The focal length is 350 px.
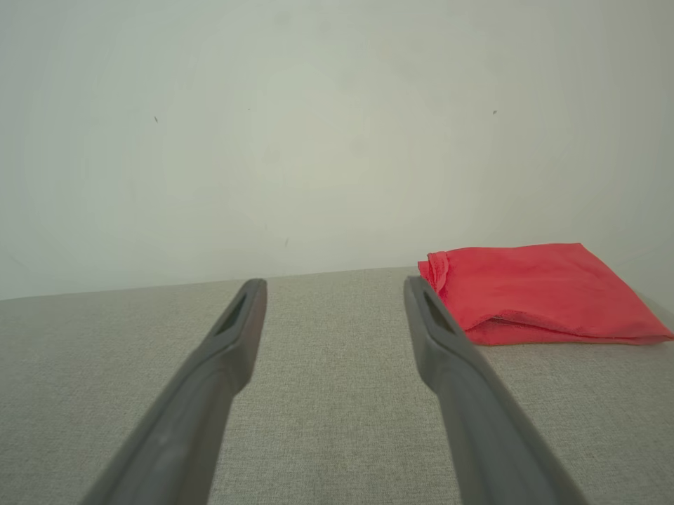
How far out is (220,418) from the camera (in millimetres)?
71

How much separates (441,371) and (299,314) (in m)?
0.327

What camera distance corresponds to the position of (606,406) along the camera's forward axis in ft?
0.787

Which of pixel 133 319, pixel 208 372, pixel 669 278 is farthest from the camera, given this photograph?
pixel 669 278

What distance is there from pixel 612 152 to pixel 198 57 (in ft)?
2.346

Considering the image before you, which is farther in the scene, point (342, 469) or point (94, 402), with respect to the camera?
point (94, 402)

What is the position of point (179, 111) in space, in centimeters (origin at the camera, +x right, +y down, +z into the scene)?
(-26.6, -23.8, 60.7)

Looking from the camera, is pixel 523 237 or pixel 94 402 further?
pixel 523 237

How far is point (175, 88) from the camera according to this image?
0.597 meters

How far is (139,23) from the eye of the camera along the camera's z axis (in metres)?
0.570

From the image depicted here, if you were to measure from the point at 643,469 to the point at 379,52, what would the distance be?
0.594 m

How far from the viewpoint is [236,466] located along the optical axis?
0.225m

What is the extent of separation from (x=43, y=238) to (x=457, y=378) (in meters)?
0.886

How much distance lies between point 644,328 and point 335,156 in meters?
0.489

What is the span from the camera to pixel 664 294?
66.2 centimetres

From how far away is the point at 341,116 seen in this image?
59.3cm

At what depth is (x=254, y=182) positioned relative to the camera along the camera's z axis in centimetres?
63.9

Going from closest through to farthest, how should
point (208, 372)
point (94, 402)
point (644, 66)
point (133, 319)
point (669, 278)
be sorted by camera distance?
point (208, 372)
point (94, 402)
point (133, 319)
point (644, 66)
point (669, 278)

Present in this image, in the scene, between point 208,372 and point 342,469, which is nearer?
point 208,372

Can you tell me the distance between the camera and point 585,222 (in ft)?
2.055

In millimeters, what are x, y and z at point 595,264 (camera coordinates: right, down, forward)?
(285, 12, 366)

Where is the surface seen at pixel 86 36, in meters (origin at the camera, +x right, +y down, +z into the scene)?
(-0.407, -0.352, 0.581)

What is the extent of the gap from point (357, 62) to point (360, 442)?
548 mm
